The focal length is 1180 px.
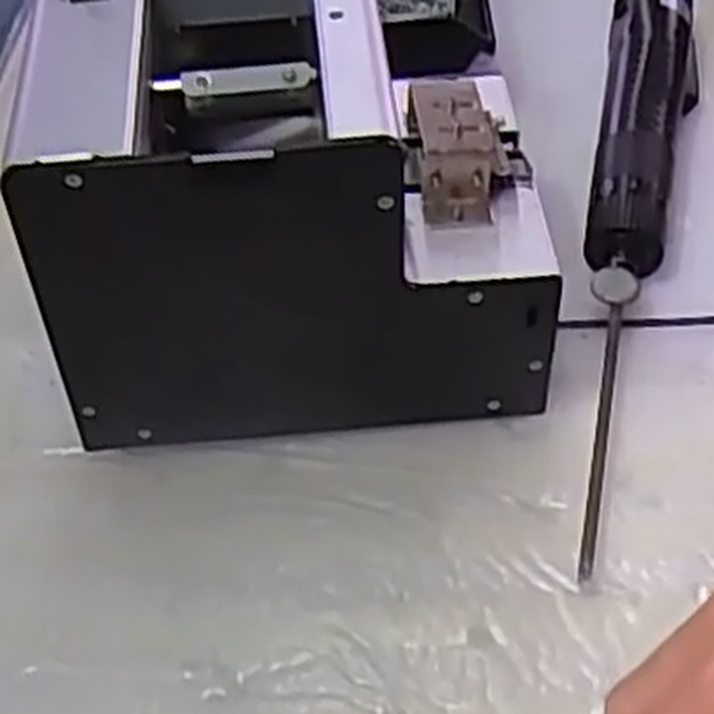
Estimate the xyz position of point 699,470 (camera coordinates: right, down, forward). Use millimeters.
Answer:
(126, 42, 437)

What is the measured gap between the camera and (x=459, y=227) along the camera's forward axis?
0.424 m

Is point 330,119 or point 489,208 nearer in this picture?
point 330,119

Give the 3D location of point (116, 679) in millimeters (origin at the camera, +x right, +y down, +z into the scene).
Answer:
(-82, 109, 398)

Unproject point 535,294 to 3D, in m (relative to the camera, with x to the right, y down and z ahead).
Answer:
(0.062, -0.022, 0.412)

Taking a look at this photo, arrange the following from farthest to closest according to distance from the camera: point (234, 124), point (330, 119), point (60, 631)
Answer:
1. point (234, 124)
2. point (60, 631)
3. point (330, 119)

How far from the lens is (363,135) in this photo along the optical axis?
357 mm

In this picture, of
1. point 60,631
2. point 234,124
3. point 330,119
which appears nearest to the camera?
point 330,119

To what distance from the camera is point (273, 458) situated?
457mm

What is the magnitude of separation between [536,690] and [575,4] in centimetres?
39.5

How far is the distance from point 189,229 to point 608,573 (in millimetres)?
187

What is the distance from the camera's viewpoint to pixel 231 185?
0.365 meters

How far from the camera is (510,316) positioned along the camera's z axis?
0.418 meters

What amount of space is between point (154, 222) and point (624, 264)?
21.1 centimetres

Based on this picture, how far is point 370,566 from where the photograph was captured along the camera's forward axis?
420 mm

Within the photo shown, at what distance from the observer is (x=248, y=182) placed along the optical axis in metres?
0.365

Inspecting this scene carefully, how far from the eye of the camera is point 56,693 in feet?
1.301

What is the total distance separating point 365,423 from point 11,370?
0.513 ft

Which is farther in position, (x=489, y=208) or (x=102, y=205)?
(x=489, y=208)

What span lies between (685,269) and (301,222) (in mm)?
203

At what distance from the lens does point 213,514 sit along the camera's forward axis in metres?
0.439

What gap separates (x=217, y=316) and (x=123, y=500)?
90 millimetres
